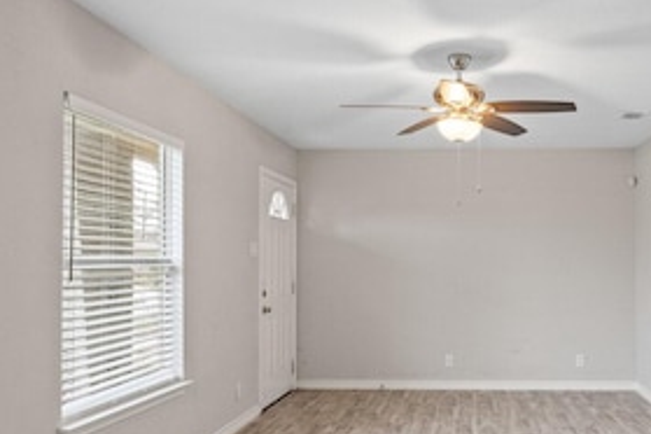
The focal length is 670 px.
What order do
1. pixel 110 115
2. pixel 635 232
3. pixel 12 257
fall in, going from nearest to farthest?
1. pixel 12 257
2. pixel 110 115
3. pixel 635 232

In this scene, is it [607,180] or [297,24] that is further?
[607,180]

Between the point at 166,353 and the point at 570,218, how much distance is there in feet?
14.7

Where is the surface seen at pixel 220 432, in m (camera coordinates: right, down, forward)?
(-0.76, 1.66, 5.22)

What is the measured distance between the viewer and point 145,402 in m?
4.08

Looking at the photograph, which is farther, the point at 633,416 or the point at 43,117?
the point at 633,416

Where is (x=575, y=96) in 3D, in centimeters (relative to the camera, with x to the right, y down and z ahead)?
(187, -89, 485)

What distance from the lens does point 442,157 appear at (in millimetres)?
7311

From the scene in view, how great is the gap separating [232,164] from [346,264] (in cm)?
225

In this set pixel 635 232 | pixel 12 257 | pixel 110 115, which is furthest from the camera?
pixel 635 232

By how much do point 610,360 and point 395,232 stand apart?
275cm

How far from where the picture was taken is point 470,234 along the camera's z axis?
724cm

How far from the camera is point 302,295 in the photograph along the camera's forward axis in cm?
756

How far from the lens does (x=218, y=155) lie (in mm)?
5407

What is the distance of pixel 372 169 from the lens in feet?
24.6

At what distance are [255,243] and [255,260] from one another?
144mm

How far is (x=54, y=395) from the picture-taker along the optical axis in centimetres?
336

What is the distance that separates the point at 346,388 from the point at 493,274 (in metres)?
2.05

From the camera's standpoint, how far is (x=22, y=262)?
3214 mm

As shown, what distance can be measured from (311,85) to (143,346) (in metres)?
2.05

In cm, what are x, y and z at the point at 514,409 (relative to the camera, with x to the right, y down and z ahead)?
(178, 182, 599)

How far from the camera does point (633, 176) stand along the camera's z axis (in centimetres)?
685

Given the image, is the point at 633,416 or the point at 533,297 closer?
the point at 633,416
